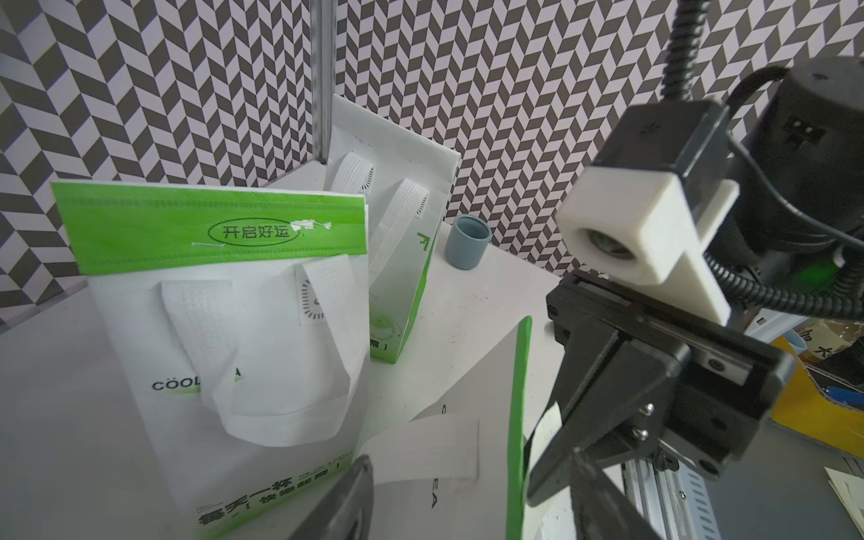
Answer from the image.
how far left-right is the raised receipt at [545, 423] relative to the hand Answer: Right by 3.6 centimetres.
Along the approach direction, how far is the raised receipt at [545, 423] past the fingertips? Answer: 2.7 centimetres.
